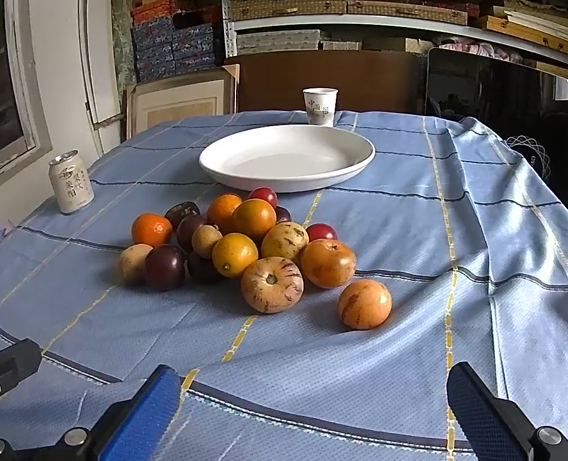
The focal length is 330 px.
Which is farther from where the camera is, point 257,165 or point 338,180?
point 257,165

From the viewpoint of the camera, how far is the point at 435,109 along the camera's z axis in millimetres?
1254

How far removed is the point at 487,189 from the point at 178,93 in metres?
1.544

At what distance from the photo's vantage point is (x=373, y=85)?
1.368m

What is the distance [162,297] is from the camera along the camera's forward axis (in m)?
0.278

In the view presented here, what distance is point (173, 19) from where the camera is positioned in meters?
1.505

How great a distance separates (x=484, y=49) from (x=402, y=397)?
1616mm

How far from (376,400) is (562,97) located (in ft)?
5.252

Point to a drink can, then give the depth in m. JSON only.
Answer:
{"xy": [70, 181], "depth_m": 0.444}

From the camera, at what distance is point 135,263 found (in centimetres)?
29.0

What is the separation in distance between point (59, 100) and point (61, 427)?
164.6 cm

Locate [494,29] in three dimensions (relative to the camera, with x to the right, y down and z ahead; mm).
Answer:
(866, -918, 1034)

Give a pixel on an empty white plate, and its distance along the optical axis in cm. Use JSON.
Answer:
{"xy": [286, 158], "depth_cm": 52.8}

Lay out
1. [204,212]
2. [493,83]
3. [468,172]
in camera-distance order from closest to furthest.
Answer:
[204,212] → [468,172] → [493,83]

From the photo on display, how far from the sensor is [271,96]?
150.4cm

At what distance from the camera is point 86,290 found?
296 millimetres

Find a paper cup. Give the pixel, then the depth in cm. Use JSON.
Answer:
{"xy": [319, 105], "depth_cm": 66.4}

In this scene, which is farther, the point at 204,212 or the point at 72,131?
the point at 72,131

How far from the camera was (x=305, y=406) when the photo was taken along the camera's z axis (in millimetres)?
171

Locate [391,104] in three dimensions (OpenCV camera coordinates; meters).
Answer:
(0.471, -0.586, 1.381)
